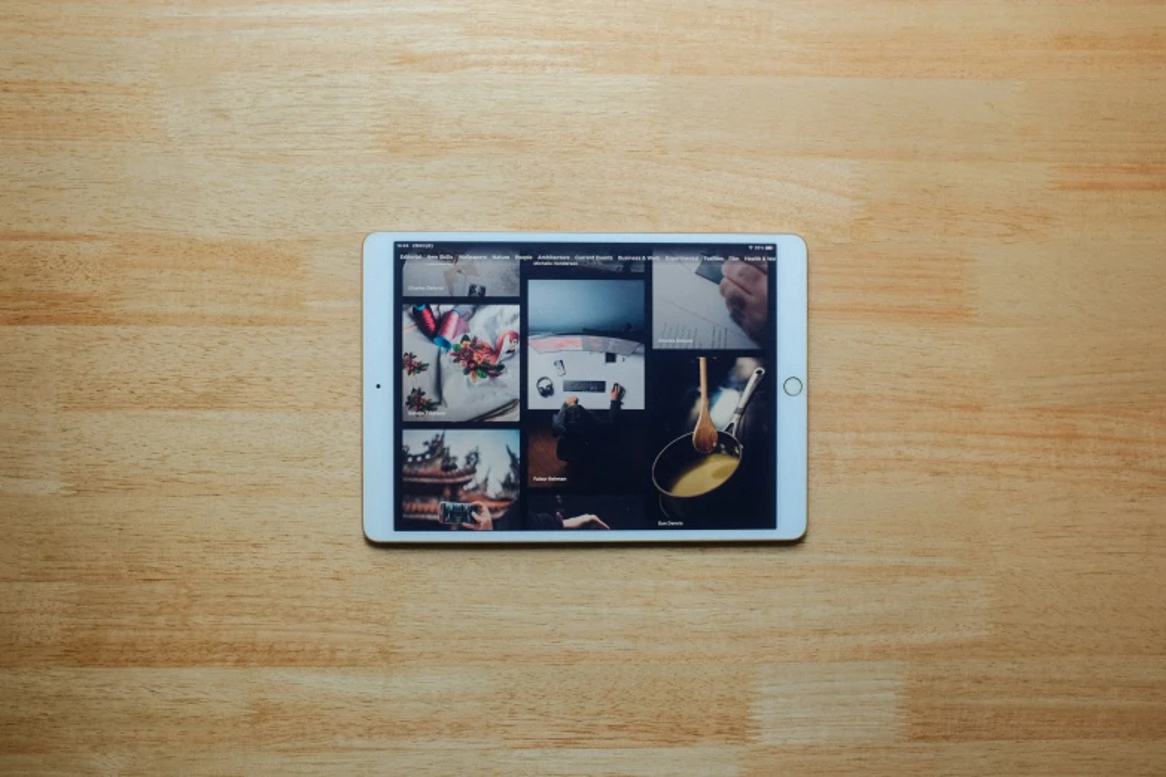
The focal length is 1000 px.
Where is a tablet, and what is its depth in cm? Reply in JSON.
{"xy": [584, 387], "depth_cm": 56.1}
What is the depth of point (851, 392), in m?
0.571
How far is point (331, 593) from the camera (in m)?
0.562
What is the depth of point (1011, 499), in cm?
57.4
